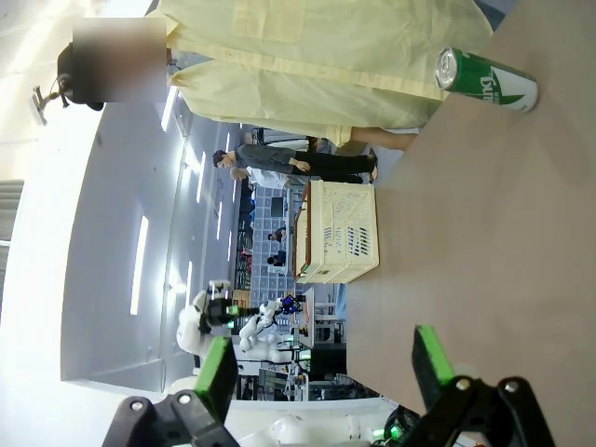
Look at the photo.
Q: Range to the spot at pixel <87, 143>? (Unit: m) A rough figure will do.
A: Approximately 2.24 metres
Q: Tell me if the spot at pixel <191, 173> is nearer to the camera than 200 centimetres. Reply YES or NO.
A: NO
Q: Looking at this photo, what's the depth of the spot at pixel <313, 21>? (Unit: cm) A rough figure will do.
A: Approximately 57 centimetres
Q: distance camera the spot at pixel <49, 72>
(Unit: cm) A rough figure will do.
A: Approximately 234 centimetres
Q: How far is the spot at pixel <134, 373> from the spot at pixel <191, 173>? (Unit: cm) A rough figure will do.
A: Approximately 317 centimetres
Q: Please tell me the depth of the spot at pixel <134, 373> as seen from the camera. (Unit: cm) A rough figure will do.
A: Approximately 305 centimetres
